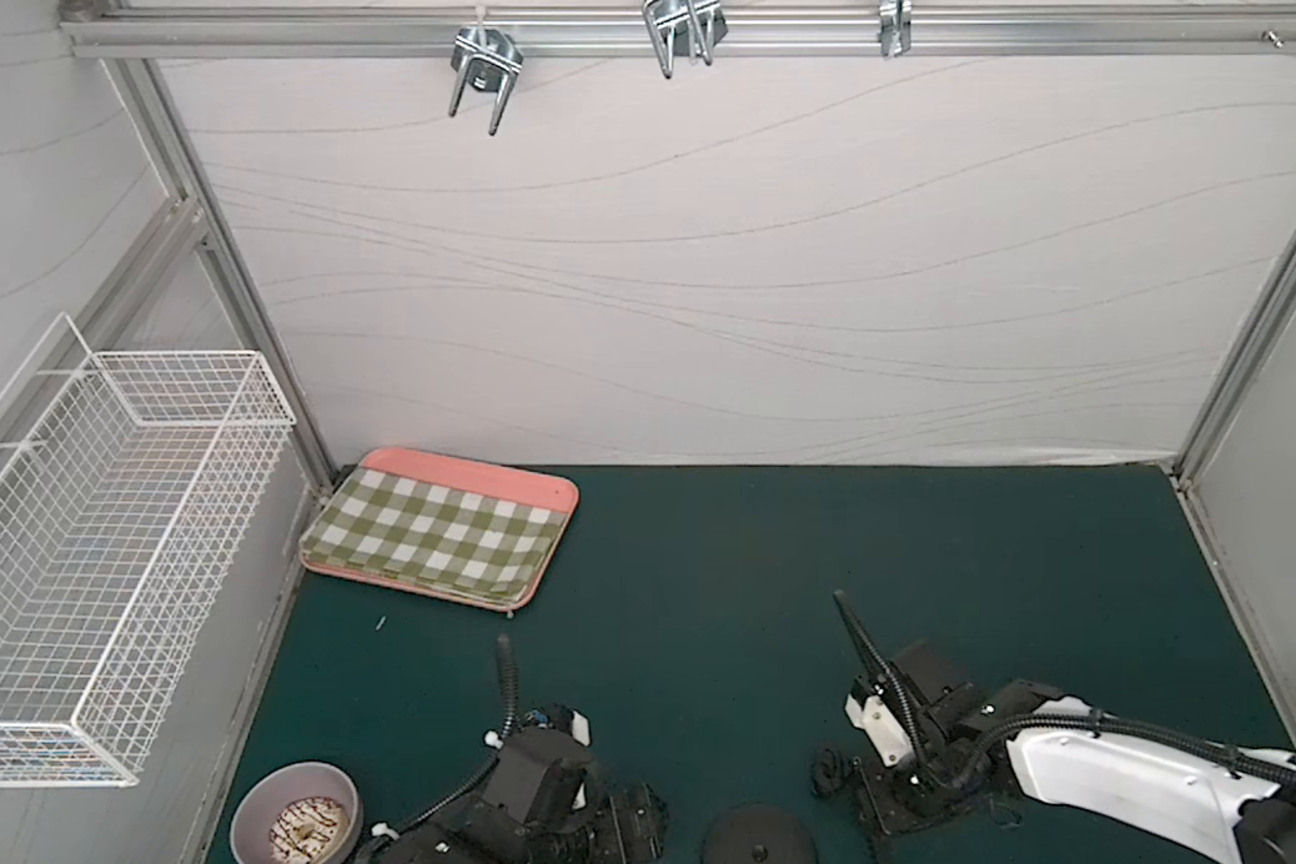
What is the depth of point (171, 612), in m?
0.648
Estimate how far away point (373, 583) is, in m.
1.112
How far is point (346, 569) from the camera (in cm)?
112.2
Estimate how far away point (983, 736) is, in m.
0.637
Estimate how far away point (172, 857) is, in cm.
94.3
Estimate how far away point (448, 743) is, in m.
0.661
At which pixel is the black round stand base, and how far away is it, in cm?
(752, 863), 88.2 cm
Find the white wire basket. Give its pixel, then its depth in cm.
(43, 602), 70.2 cm
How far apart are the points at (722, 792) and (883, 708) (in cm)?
24.8
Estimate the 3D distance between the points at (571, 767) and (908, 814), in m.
0.316
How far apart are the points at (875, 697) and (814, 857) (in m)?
0.228
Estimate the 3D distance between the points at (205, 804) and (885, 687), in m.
0.754
